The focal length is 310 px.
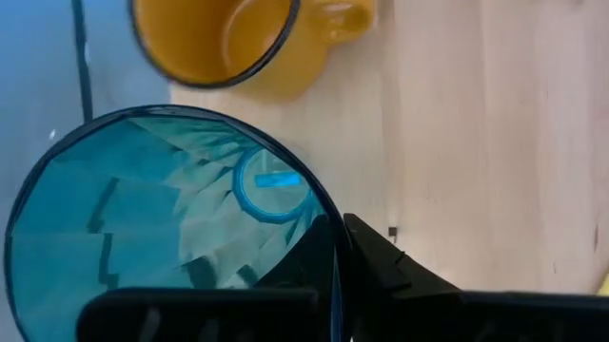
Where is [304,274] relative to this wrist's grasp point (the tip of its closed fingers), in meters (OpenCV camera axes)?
(-0.011, 0.002, -0.045)

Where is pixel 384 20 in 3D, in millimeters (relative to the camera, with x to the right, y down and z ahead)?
(96, -190, 377)

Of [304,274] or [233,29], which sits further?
[233,29]

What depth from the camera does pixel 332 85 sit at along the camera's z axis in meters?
0.399

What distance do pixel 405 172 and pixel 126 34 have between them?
487 mm

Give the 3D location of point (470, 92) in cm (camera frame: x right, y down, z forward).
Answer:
(18.8, -9.4, 35.2)

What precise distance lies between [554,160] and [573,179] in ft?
0.088

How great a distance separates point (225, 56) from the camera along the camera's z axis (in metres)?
0.249

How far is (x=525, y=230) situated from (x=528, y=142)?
9.7cm

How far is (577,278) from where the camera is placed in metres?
0.328

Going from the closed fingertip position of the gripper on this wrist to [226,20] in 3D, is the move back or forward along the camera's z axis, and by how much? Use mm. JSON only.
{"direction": "forward", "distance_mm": 142}

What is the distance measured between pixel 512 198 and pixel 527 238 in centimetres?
4.8

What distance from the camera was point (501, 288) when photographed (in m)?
0.349

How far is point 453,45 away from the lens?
14.00 inches

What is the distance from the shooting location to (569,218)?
1.077 ft

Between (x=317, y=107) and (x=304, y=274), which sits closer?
(x=304, y=274)

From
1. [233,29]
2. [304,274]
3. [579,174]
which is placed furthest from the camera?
[579,174]

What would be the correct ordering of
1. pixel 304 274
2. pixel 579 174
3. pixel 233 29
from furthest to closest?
pixel 579 174
pixel 233 29
pixel 304 274

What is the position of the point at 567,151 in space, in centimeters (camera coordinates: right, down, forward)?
(27.9, -2.4, 32.6)

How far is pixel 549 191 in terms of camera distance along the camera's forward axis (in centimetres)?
33.3

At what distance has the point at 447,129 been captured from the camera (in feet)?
1.182

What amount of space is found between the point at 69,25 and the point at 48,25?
5.0 cm

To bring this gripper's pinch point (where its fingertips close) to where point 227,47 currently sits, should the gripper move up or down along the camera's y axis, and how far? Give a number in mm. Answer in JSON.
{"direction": "up", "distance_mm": 124}

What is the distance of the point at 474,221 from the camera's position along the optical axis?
14.00 inches

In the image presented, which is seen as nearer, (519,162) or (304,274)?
(304,274)

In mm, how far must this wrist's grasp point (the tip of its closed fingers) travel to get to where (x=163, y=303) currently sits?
79

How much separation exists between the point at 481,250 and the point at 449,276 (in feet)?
0.160
